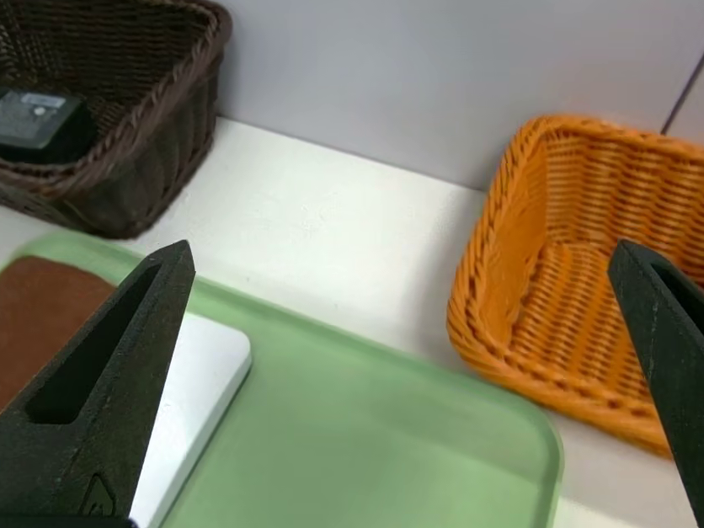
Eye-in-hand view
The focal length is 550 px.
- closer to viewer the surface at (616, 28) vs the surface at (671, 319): the surface at (671, 319)
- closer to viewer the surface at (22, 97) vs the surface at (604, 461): the surface at (604, 461)
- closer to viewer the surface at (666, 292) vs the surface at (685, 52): the surface at (666, 292)
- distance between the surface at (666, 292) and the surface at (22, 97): 48 centimeters
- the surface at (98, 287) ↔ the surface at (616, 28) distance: 33 centimeters
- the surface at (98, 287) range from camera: 32 centimeters
